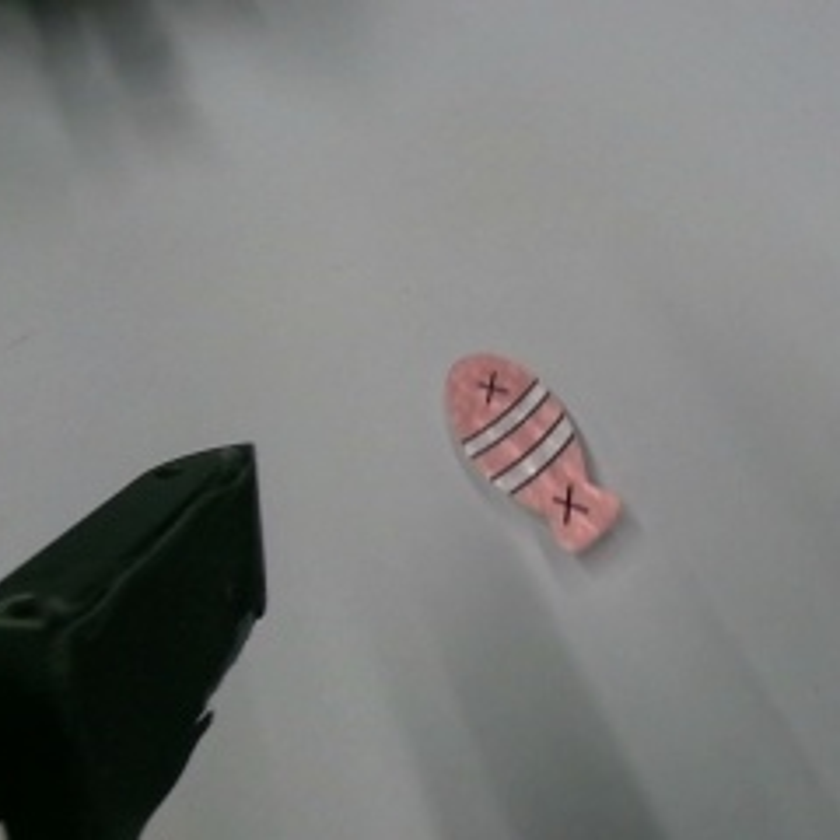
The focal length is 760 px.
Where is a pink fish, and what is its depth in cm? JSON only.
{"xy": [516, 435], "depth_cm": 17.0}
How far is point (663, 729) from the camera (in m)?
0.136
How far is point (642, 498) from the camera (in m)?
0.160
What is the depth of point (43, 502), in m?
0.179
